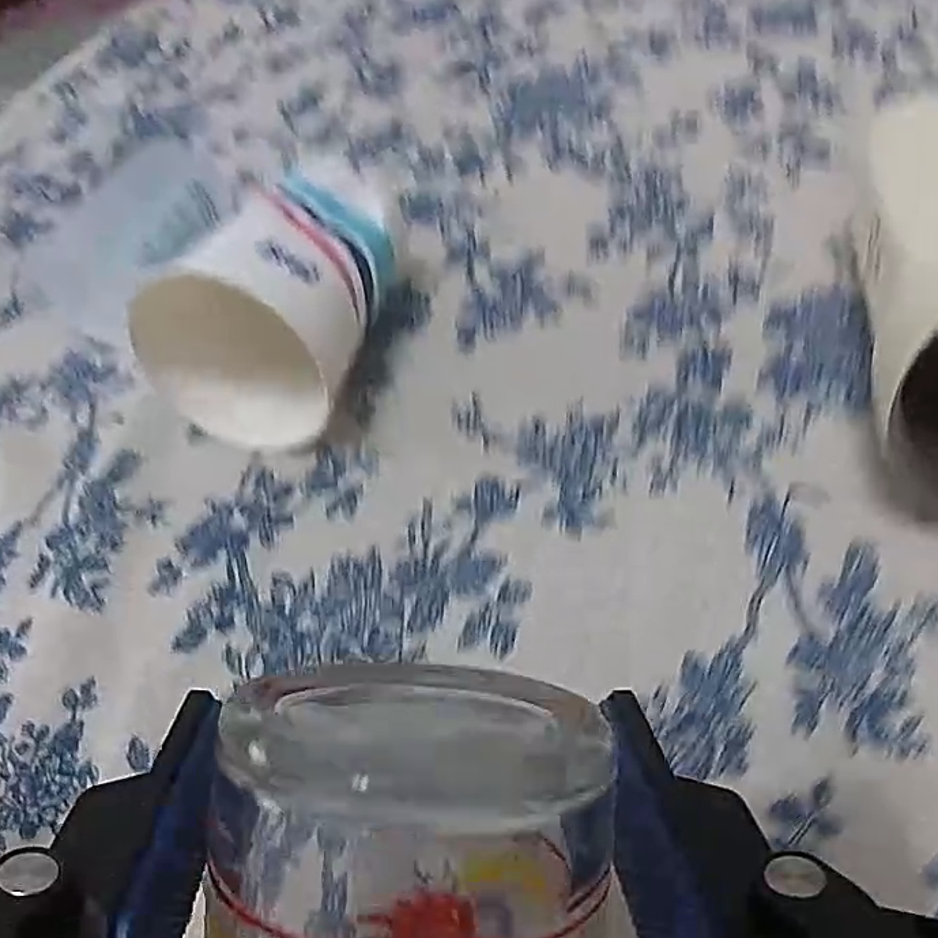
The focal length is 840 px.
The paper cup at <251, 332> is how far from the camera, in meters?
0.238 m from the camera.
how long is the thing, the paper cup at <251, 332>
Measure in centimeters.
My estimate is 9.1 cm.
